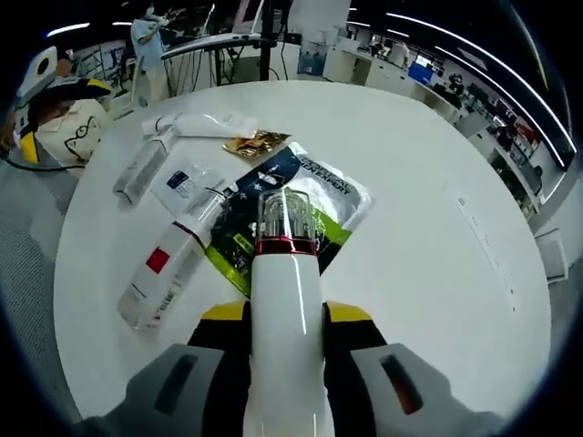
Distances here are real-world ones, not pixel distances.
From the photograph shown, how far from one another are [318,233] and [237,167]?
11.5 centimetres

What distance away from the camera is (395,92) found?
174.5 centimetres

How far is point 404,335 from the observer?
0.12 meters

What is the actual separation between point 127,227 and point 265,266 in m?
0.16

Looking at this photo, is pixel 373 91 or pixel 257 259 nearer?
pixel 257 259

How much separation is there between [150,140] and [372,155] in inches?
11.84

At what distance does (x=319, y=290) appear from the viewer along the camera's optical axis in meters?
0.10

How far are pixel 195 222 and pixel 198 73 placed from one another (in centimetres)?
174.3

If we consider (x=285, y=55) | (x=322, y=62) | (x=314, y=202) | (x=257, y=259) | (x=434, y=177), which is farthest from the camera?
(x=322, y=62)

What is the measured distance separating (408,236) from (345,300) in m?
0.10

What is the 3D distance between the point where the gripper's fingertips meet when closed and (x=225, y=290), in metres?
0.06

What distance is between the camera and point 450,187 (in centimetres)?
24.1

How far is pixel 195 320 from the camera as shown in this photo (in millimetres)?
114

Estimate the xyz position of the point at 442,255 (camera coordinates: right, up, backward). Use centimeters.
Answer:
(17.3, -4.1, -16.3)

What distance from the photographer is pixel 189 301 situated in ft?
0.40

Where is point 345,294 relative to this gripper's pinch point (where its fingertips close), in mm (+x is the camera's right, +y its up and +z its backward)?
(33, -3, -9)

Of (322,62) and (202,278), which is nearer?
(202,278)

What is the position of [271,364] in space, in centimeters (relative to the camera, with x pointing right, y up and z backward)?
(-0.9, -7.0, -7.2)

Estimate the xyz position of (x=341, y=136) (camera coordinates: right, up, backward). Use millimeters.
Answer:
(79, 126, -266)

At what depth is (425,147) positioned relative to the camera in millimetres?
307

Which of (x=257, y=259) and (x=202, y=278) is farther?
(x=202, y=278)

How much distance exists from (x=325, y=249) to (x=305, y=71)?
396.4 cm

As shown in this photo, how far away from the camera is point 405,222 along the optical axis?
0.602 ft

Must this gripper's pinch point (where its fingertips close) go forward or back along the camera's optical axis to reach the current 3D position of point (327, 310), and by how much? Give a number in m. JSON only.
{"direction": "back", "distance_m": 0.036}

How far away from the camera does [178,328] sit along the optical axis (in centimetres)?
10.7

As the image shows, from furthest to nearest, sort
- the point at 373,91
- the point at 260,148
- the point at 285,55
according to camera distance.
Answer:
1. the point at 285,55
2. the point at 373,91
3. the point at 260,148

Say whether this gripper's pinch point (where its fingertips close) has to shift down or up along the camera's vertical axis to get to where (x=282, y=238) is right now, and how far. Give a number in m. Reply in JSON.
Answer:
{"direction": "up", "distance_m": 0.044}
